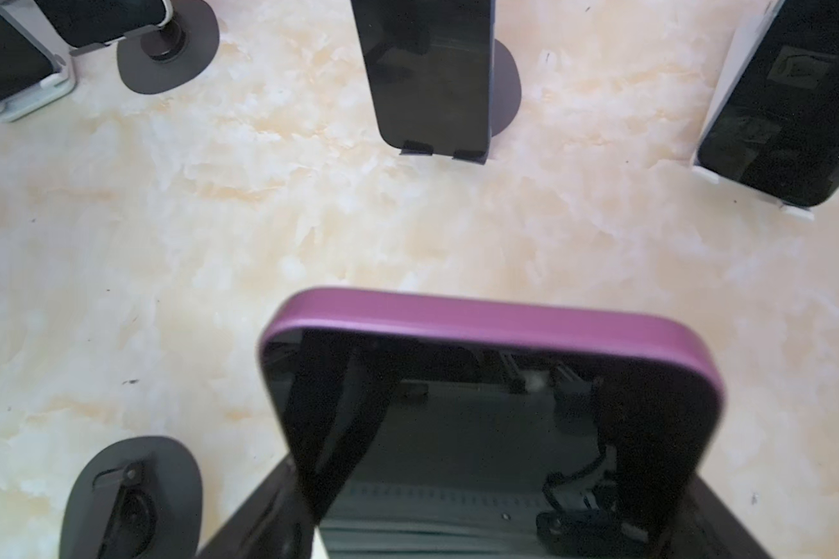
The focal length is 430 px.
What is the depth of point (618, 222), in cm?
26.6
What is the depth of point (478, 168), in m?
0.285
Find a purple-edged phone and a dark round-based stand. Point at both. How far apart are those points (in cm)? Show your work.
Purple-edged phone: at (498, 434), depth ~ 7.2 cm
Dark round-based stand: at (165, 58), depth ~ 33.2 cm
Difference in the image plane ~ 28.6 cm
Depth difference = 33.2 - 7.2 = 26.0 cm
Straight-line distance = sqrt(difference in the image plane**2 + depth difference**2) = sqrt(28.6**2 + 26.0**2) = 38.7 cm
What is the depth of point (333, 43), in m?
0.326
